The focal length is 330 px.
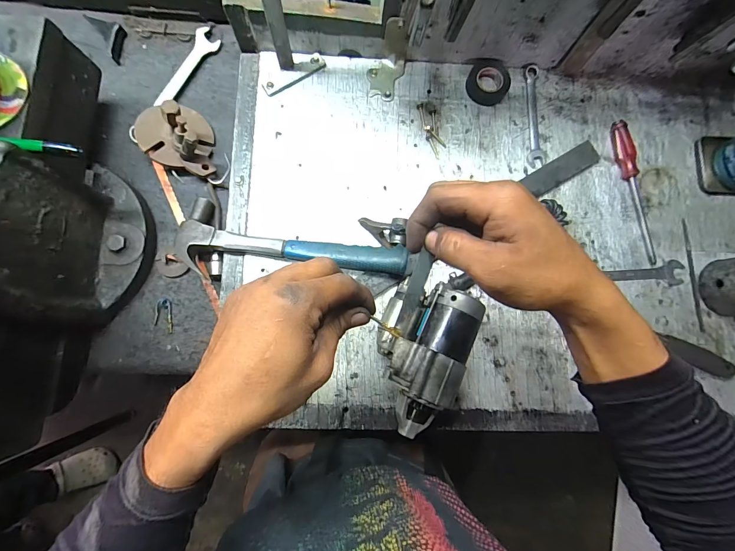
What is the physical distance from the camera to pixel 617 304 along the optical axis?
208 mm

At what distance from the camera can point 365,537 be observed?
0.960ft

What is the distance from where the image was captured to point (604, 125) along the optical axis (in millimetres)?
562

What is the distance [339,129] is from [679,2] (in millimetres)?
483

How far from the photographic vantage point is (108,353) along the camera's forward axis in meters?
0.493

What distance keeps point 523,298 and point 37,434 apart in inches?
22.74

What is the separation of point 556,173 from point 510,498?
1.393m

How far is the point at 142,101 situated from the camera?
1.838 feet

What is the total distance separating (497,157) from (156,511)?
22.99 inches

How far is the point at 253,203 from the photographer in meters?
0.511

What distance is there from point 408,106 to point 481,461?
140.9cm

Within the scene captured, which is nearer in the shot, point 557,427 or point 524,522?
point 557,427

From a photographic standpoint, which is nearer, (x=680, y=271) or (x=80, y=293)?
(x=80, y=293)

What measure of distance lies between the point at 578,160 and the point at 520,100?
13.9cm

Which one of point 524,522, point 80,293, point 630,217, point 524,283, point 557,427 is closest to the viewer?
point 524,283

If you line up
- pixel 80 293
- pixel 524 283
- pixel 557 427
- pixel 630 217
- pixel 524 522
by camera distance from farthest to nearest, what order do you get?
pixel 524 522 → pixel 630 217 → pixel 557 427 → pixel 80 293 → pixel 524 283

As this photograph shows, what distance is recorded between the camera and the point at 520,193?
0.205 metres

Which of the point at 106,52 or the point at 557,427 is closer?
the point at 557,427

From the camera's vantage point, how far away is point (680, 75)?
23.35 inches

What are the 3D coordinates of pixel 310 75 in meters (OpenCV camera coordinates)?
(-0.092, -0.324, 0.540)

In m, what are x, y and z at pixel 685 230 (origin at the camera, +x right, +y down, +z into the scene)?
(0.523, -0.075, 0.549)

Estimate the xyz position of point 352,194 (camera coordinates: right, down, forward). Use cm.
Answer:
(-2.3, -12.6, 51.6)

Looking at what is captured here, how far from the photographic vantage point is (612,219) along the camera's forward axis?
1.777 feet
